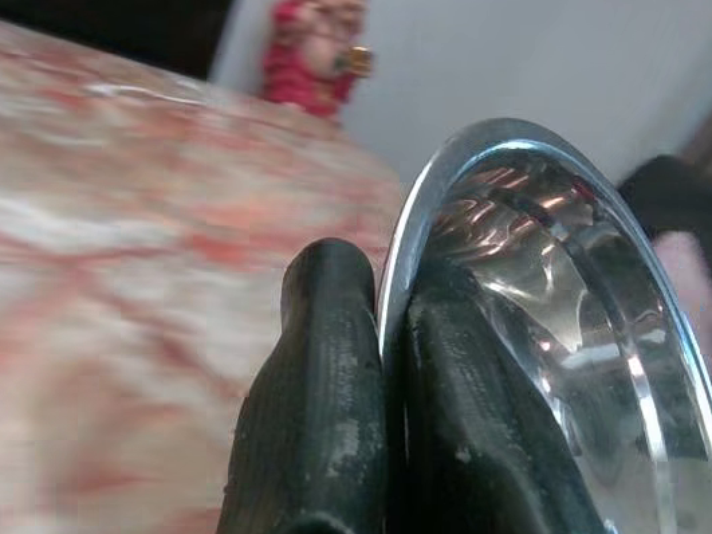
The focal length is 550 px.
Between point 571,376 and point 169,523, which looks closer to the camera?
point 571,376

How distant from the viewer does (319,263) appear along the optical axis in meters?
0.086

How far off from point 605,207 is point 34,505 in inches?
9.03

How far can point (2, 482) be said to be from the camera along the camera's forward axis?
0.207 metres

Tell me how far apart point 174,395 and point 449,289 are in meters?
0.238

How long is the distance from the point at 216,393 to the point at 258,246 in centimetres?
18.5

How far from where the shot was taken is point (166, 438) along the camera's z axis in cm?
25.9

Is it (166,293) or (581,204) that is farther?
(166,293)

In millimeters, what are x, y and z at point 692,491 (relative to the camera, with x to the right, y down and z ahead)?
(101, 67, 167)

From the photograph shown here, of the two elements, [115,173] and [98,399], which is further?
[115,173]

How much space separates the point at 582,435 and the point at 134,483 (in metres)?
0.181

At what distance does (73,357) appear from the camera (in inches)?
10.72

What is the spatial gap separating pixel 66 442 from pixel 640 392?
22.7 centimetres

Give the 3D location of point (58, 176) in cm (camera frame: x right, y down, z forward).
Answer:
(-23.4, -7.1, 41.2)

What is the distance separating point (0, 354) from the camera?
0.254 metres

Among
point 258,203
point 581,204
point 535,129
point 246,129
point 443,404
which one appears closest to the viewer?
point 443,404

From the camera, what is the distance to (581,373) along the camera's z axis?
18.0cm

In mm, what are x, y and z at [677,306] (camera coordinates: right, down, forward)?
(100, 12, 171)

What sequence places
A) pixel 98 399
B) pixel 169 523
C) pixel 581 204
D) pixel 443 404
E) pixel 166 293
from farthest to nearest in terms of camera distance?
pixel 166 293, pixel 98 399, pixel 169 523, pixel 581 204, pixel 443 404

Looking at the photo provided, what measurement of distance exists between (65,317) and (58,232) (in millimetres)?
88

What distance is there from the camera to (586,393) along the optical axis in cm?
18.0

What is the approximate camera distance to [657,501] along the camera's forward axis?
0.558 feet

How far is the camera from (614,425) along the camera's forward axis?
0.179 metres
